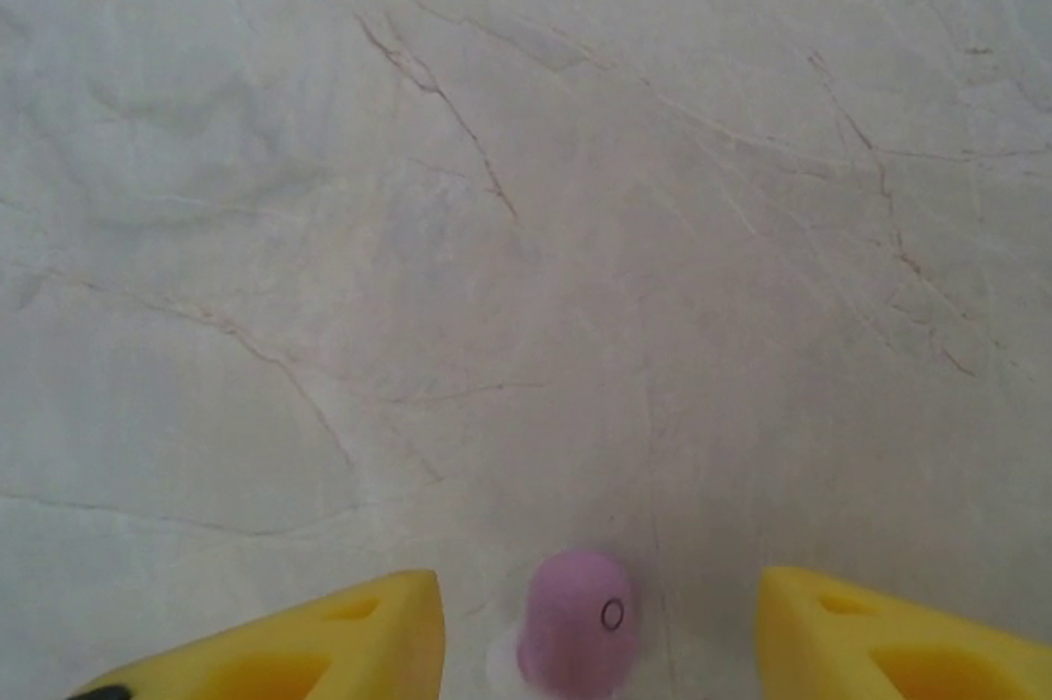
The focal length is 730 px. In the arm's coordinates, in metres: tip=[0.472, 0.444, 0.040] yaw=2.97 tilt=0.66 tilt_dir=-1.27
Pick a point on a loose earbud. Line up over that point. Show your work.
Loose earbud: pixel (580, 623)
Where the gripper would land: (615, 592)
Offset right in the picture ≈ -0.004 m
Offset up in the picture ≈ -0.004 m
Picture right, in the arm's axes = (cos(yaw), sin(yaw)) = (cos(2.97), sin(2.97)) = (-0.985, 0.171)
Picture up, in the arm's axes = (-sin(yaw), cos(yaw)) = (-0.171, -0.985)
Move = offset right × picture right + offset up × picture up = -0.004 × (-0.985, 0.171) + (-0.004) × (-0.171, -0.985) = (0.005, 0.003) m
Goal = tip + move = (0.472, 0.444) + (0.005, 0.003) = (0.477, 0.447) m
Length of the move = √(0.005² + 0.003²) = 0.006 m
Lined up before the move (within 0.02 m)? 0.006 < 0.02, so yes
